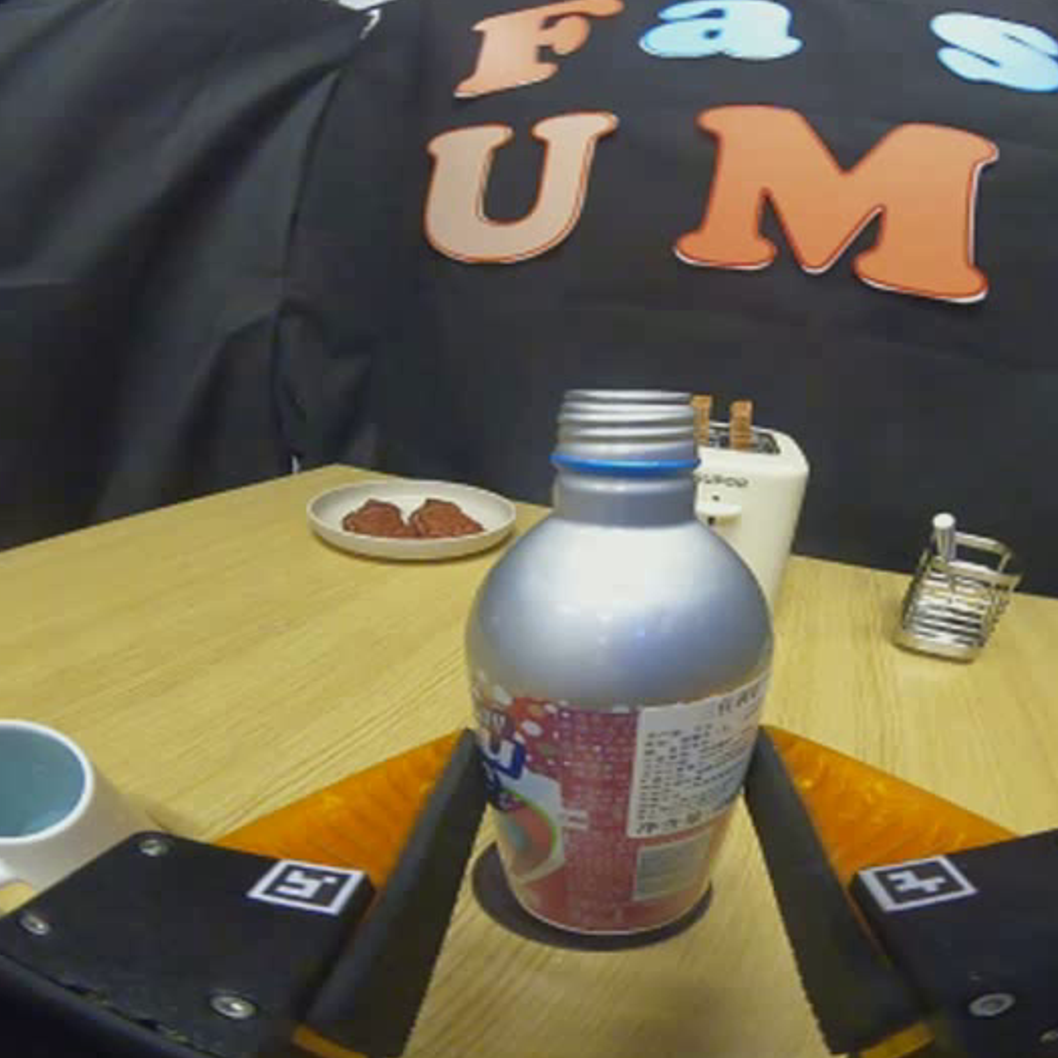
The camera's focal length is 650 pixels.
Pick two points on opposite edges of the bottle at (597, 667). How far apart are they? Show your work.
Real span ≈ 5.7 cm
Edge pixels: (470, 667), (768, 667)
Span in the image = 768 - 470 = 298 px
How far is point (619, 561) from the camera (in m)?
0.11
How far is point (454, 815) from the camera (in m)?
0.11
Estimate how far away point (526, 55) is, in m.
0.79
